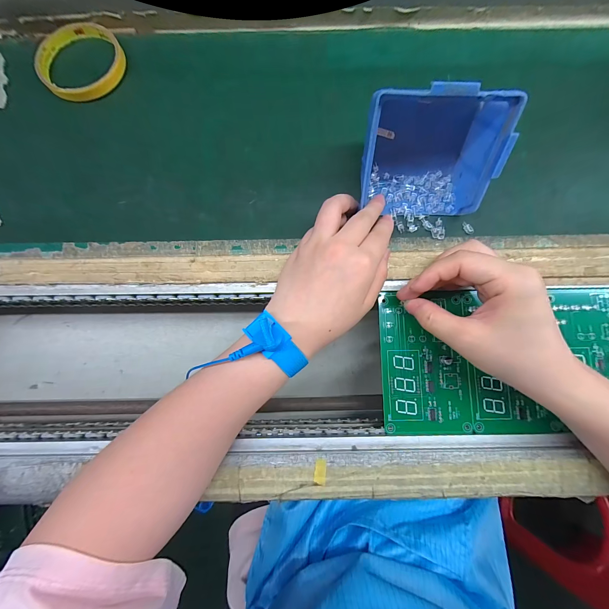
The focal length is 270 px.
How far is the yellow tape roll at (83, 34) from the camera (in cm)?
27.7
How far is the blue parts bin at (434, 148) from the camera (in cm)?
22.6
